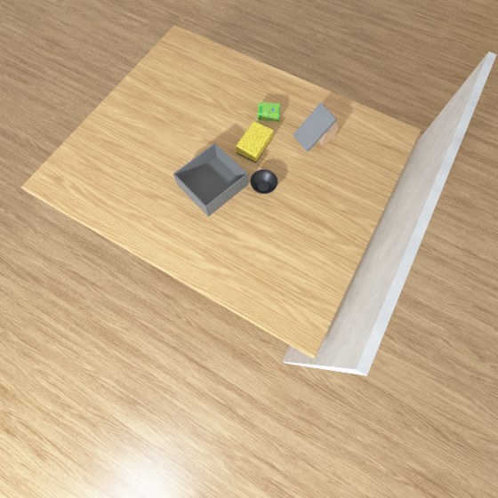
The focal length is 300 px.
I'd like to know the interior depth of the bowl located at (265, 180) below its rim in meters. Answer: 0.029 m
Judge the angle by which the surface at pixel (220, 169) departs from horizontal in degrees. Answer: 1 degree
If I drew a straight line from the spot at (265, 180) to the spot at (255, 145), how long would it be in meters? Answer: 0.113 m
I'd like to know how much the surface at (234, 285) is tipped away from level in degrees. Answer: 0 degrees
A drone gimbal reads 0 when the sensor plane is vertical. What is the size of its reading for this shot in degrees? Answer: 70 degrees
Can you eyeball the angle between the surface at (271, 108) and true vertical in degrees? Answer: 90 degrees
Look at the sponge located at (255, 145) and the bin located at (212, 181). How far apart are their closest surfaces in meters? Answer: 0.052 m
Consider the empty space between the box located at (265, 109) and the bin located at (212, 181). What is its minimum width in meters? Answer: 0.195 m
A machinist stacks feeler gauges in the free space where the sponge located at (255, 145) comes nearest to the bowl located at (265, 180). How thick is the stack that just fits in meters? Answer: 0.048 m
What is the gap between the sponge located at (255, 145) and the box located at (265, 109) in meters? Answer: 0.040 m
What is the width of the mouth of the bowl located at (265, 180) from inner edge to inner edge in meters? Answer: 0.080 m
